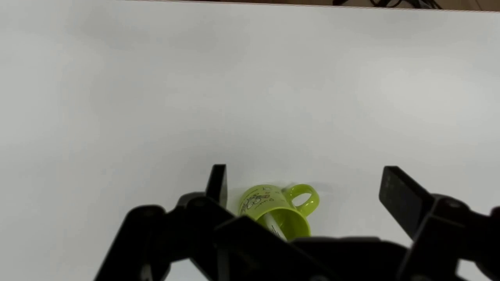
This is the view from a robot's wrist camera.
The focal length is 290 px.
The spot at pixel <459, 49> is 0 mm above the tabletop.
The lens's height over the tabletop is 424 mm.
